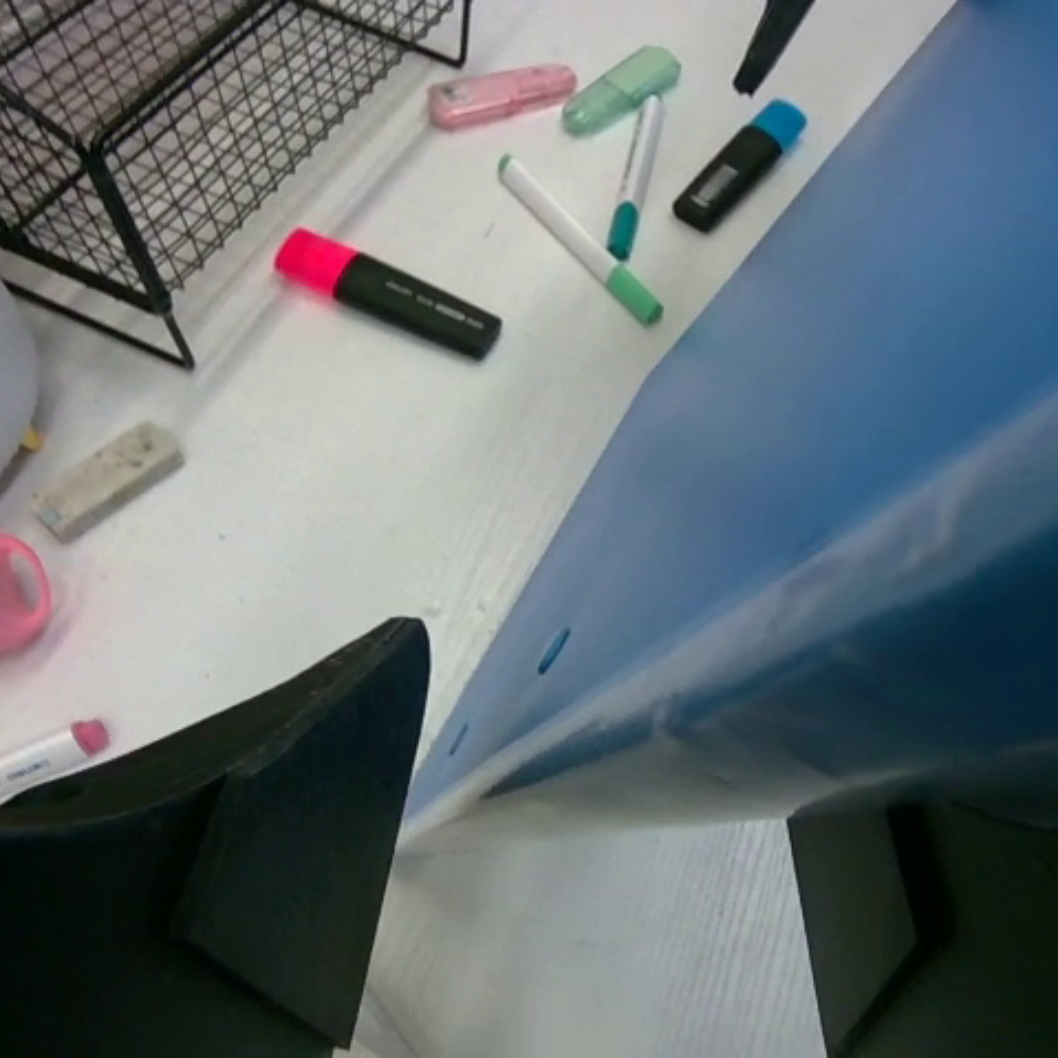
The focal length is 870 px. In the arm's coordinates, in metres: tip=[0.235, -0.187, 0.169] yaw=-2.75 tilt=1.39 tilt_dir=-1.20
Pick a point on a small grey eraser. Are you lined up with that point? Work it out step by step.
Small grey eraser: pixel (142, 457)
Going straight down, the gripper lands at: (559, 828)
Gap right in the picture ≈ -0.169 m
Gap up in the picture ≈ 0.134 m
Picture right, in the arm's axes = (cos(yaw), sin(yaw)) = (cos(-2.75), sin(-2.75)) = (-0.924, -0.382)
Picture up, in the arm's axes = (-sin(yaw), cos(yaw)) = (0.382, -0.924)
Move = gap right × picture right + gap up × picture up = -0.169 × (-0.924, -0.382) + 0.134 × (0.382, -0.924) = (0.207, -0.059) m
Target = tip + move = (0.235, -0.187) + (0.207, -0.059) = (0.442, -0.246) m
Length of the move = √(0.207² + (-0.059)²) = 0.215 m
Lined up (within 0.02 m)? 0.215 ≥ 0.02, so no
